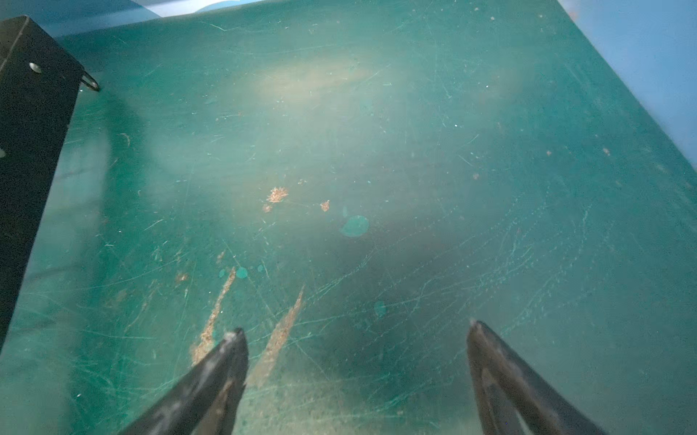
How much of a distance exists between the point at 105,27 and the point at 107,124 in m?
0.207

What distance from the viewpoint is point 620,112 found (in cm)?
18.8

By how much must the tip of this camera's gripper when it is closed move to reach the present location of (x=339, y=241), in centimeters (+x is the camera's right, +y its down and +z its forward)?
(-0.6, -2.3, 7.8)

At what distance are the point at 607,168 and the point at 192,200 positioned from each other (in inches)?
12.23

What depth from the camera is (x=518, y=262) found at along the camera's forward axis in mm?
152

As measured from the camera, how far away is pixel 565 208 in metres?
0.161

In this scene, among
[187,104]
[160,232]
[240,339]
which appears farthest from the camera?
[187,104]

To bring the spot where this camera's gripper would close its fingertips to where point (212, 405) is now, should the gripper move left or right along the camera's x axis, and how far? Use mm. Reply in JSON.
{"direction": "left", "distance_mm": 44}

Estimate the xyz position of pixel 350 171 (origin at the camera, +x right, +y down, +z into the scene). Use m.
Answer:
(0.001, -0.021, 0.195)

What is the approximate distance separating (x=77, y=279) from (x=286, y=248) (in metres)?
0.159

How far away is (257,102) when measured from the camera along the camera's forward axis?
0.243m

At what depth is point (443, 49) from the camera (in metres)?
0.242

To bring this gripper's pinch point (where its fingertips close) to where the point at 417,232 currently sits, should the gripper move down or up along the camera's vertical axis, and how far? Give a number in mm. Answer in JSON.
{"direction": "up", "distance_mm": 29}

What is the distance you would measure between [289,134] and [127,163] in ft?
0.508

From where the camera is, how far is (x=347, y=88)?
234mm

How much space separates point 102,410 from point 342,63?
0.302m

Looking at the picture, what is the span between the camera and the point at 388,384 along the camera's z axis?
13.4 centimetres

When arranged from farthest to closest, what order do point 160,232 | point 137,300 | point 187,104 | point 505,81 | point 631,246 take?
point 187,104, point 505,81, point 160,232, point 137,300, point 631,246

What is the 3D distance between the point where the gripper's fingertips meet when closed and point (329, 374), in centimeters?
6.3

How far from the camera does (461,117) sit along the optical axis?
0.669 ft

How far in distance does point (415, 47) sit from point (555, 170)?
0.166 metres

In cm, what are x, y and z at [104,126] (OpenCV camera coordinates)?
(-25.5, -7.0, 25.4)

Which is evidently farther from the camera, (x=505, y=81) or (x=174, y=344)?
(x=505, y=81)

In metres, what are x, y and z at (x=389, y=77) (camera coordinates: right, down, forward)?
(0.038, -0.109, 0.234)

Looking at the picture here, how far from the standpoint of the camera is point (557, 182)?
17.0 cm

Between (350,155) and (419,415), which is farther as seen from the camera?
(350,155)

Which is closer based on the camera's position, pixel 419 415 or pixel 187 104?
pixel 419 415
